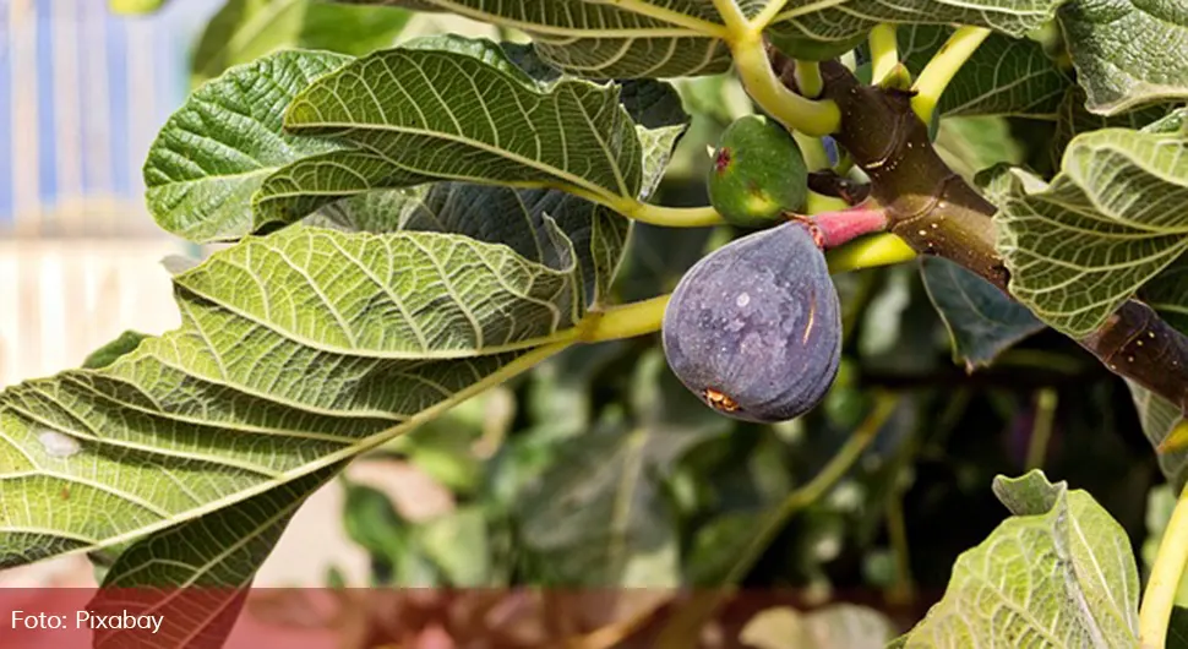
Question: What's the depth to the fig stem near (657,305) in cm?
Answer: 61.4cm

Question: Give the 3D distance separating the green branch near (777,90) and the spot at (212,464). I need it in cm.
Answer: 20.4cm

Question: How far is the green branch near (777,90) from me, looking through this camera in cm?
Answer: 55.3cm

Question: Compare the depth of the spot at (212,464) and the spot at (807,316). Which is farther?
Answer: the spot at (212,464)

